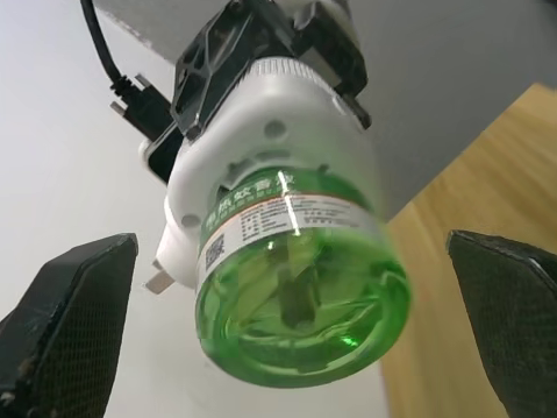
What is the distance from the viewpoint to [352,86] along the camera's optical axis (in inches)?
7.66

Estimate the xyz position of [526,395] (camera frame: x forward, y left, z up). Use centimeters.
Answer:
(7.8, -4.1, -3.1)

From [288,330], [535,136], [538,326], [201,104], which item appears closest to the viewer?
[538,326]

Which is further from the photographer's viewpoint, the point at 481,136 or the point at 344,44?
the point at 481,136

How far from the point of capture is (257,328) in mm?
101

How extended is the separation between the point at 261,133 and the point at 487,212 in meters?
0.412

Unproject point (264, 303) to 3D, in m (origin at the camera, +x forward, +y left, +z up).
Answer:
(0.098, 0.003, -0.020)

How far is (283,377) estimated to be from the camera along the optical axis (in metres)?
0.107

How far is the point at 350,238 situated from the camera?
0.303 ft

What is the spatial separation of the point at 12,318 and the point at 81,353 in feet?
0.038

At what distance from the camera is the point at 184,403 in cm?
27.9

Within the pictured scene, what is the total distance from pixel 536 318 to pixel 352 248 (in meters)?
0.033

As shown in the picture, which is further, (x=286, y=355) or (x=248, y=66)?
(x=248, y=66)

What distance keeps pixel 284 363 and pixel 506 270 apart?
0.051 m

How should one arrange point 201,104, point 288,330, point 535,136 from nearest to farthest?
point 288,330 < point 201,104 < point 535,136

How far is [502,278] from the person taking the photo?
0.085 metres

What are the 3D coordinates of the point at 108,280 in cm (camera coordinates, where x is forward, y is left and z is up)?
(8.1, 3.1, -1.3)

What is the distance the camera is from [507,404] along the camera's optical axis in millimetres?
86

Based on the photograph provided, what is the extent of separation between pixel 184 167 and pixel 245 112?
0.90 inches

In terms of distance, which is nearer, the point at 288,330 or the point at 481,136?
the point at 288,330

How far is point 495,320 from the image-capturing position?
0.287 feet

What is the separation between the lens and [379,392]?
409 mm
